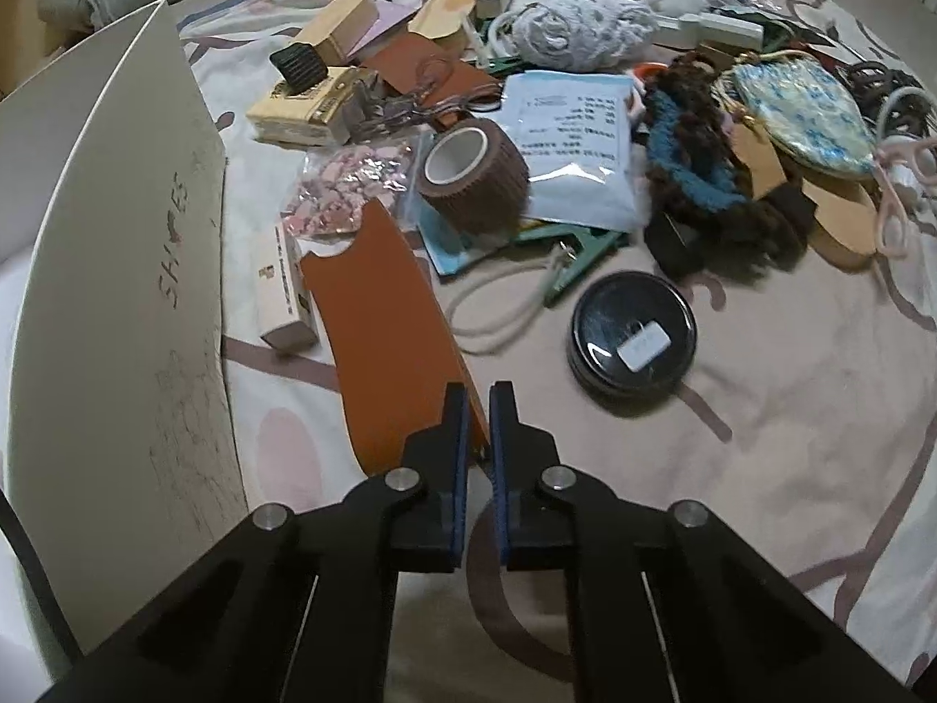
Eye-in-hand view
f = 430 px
Query: Looking at the brown tape roll seen at x=473, y=175, how wide is it (m)?
Result: About 0.046 meters
Query: How far are the brown leather case seen at x=396, y=355 and the brown tape roll seen at x=473, y=175 from each other (m)?
Result: About 0.070 meters
